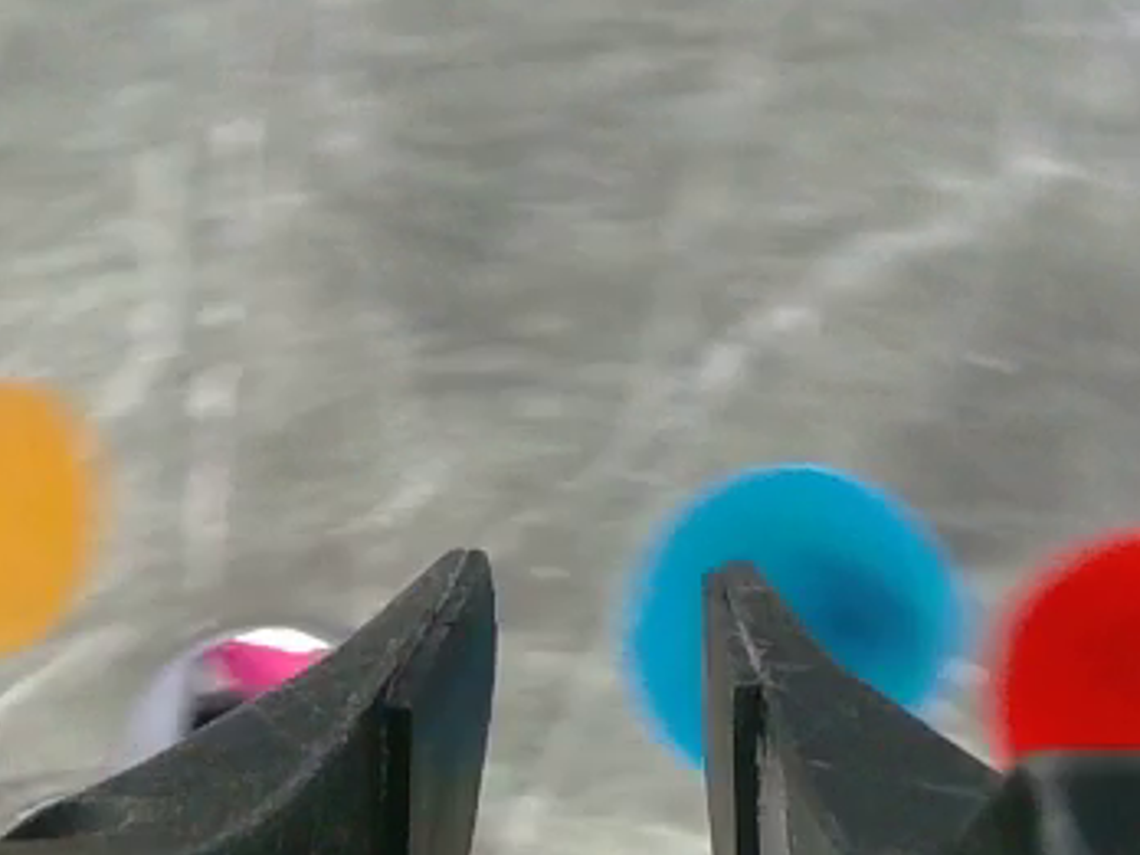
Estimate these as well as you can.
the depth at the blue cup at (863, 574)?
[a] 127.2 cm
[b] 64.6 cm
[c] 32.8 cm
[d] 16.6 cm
c
